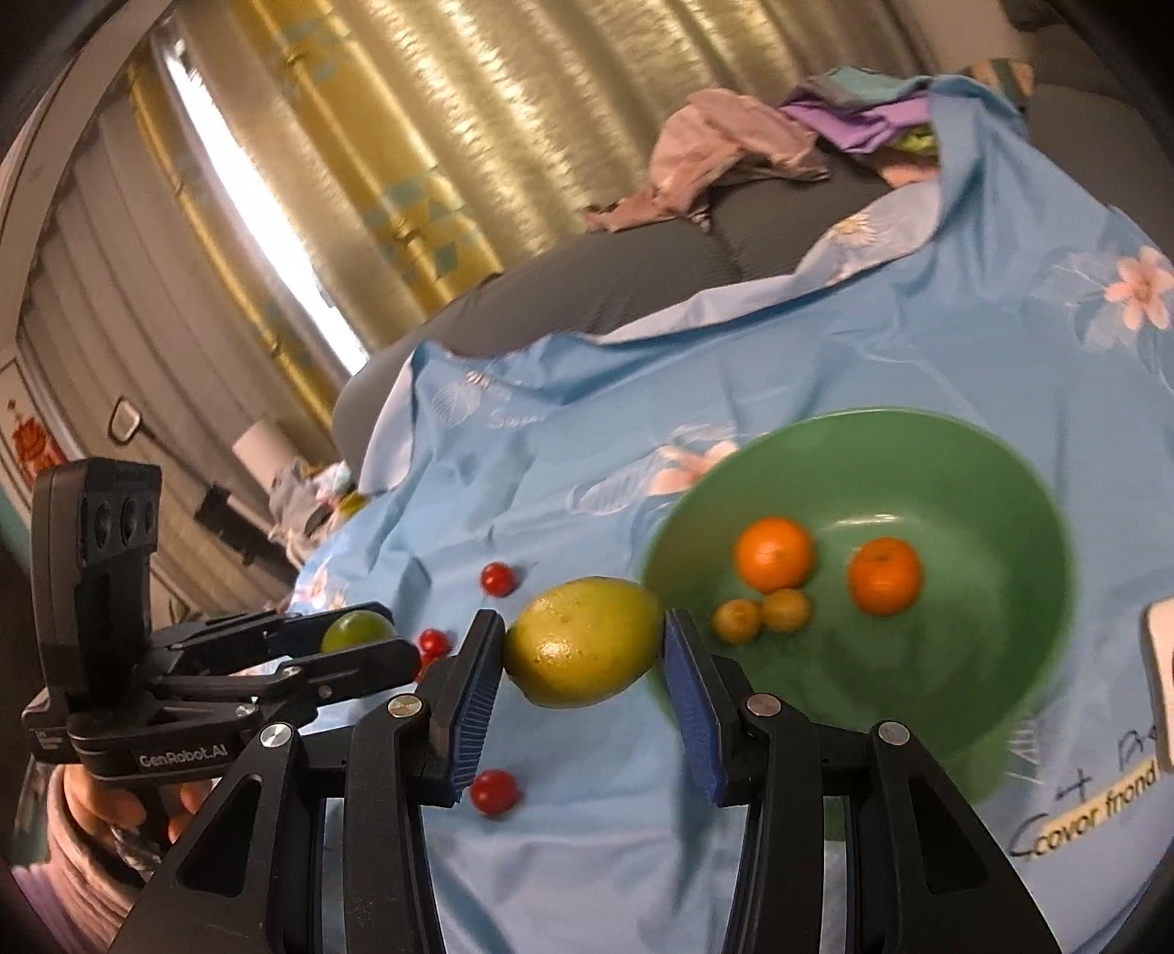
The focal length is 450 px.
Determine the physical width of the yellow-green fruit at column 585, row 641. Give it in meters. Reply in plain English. The yellow-green fruit at column 585, row 641 has a width of 0.039 meters.
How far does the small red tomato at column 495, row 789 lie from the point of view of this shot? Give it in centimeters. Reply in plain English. The camera is separated from the small red tomato at column 495, row 789 by 21.7 centimeters.
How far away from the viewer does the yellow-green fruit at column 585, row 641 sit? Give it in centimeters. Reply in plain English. The yellow-green fruit at column 585, row 641 is at a depth of 10.4 centimeters.
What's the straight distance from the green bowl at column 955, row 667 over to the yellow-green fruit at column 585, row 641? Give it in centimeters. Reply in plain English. As the crow flies, the green bowl at column 955, row 667 to the yellow-green fruit at column 585, row 641 is 19.0 centimeters.
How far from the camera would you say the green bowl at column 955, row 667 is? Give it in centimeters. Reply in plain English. The camera is separated from the green bowl at column 955, row 667 by 15.2 centimeters.
